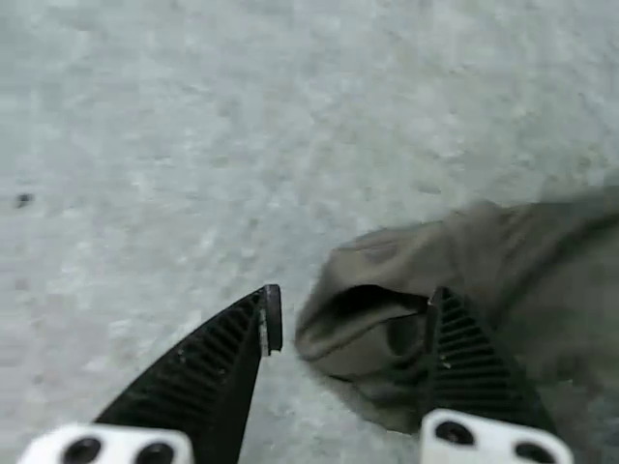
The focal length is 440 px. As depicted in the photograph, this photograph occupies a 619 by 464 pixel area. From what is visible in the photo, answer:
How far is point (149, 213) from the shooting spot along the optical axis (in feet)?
0.568

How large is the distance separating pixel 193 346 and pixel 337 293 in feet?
0.248

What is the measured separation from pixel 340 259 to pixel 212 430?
0.100 metres

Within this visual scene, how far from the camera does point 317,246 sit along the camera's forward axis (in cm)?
17.7

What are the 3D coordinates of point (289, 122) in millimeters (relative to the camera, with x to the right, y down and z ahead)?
(-3, -42, 176)

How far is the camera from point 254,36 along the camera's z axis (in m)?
0.176

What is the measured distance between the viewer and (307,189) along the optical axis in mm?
176

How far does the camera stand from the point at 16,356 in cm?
17.0

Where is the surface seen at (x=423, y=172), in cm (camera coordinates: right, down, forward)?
(5.1, -2.2, 18.0)

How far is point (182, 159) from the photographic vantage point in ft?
0.570

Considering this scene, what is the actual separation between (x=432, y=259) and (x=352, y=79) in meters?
0.078

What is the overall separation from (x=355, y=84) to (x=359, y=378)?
11.6cm

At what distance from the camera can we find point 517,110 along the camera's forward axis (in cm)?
18.3

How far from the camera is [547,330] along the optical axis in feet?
0.566

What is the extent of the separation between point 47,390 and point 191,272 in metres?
0.071

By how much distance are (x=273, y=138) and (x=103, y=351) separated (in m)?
0.107

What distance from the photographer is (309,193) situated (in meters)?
0.176

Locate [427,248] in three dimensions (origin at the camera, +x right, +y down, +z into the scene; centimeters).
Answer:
(4.9, 0.9, 16.7)
